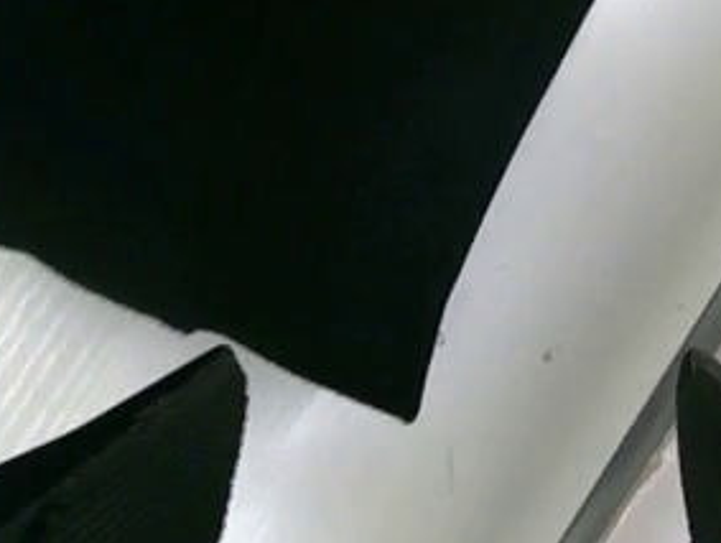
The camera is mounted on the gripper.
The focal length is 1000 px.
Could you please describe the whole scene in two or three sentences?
A large black item that looks like fabric lies over a pale, whitish surface, with one pointed corner hanging toward the middle of the view. Two dark gripper fingers come in from the lower left and the right edge. A grey strip runs diagonally at the lower right.
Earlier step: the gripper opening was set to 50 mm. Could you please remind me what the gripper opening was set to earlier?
The gripper opening was set to 50 mm.
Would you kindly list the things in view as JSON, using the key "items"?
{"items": ["black cloth-like item", "pale surface", "left gripper finger", "right gripper finger", "grey diagonal strip"]}
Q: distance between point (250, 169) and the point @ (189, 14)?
43 millimeters.
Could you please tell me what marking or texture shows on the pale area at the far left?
Faint diagonal stripes or ridges
